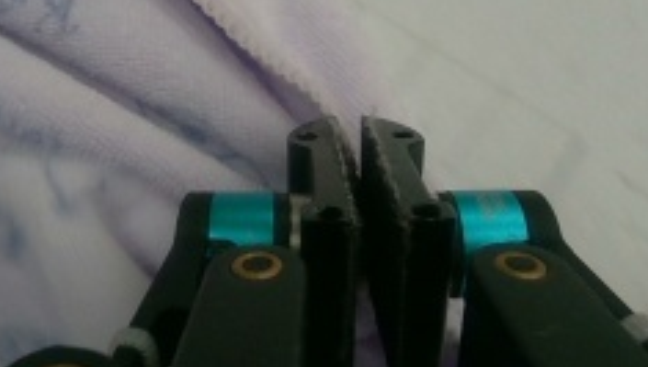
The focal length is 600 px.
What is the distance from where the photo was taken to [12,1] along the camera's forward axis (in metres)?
0.118

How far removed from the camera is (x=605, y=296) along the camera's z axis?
0.075m

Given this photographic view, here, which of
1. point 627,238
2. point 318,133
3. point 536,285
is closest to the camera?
point 536,285

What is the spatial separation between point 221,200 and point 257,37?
1.71 inches

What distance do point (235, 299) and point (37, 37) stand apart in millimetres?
82

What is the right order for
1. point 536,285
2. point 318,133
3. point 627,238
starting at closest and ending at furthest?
point 536,285 < point 318,133 < point 627,238

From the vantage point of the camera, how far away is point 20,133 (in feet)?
0.341

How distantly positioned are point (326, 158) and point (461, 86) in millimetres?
58

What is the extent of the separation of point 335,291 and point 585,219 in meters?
0.070

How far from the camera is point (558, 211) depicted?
127 millimetres

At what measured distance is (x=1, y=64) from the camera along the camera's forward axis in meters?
0.110

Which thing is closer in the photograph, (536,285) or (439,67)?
(536,285)

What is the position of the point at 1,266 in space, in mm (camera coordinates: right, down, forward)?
(-53, 14, 97)

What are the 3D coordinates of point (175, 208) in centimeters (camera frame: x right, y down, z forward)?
(-2.6, 0.4, 10.4)

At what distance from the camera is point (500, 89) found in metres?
0.137

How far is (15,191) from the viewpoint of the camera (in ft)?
0.331

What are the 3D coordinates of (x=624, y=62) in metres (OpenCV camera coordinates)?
(0.070, -0.029, 0.143)

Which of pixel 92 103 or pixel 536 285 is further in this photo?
pixel 92 103

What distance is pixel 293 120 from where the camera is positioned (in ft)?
0.380

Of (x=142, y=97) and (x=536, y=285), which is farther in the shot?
(x=142, y=97)

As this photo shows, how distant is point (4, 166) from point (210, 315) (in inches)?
2.45

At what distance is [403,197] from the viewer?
0.080 m

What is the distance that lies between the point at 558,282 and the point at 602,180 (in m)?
0.070
